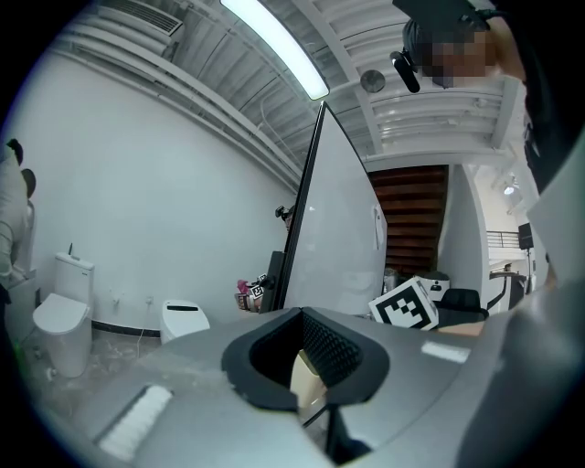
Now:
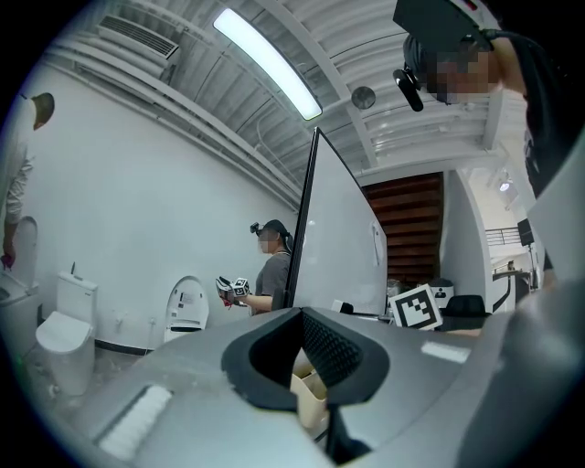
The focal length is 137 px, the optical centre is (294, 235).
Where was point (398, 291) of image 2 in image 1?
[394, 281]
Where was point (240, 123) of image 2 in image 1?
[243, 102]
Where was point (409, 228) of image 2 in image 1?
[410, 220]
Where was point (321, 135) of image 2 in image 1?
[328, 110]
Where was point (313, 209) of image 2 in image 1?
[316, 176]
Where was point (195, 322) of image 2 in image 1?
[191, 301]
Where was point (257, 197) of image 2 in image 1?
[258, 179]
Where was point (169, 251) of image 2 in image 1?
[167, 230]
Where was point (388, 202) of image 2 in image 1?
[391, 191]
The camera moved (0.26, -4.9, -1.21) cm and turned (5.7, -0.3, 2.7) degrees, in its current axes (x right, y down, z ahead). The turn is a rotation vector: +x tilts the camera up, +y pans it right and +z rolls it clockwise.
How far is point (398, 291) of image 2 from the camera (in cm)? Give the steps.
In image 1: (394, 281)
Lens distortion: too large to triangulate
Depth by eye ≈ 173.0 cm
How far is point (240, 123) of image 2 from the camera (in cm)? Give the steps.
In image 1: (243, 102)
Lens distortion: too large to triangulate
Depth by eye ≈ 147.0 cm
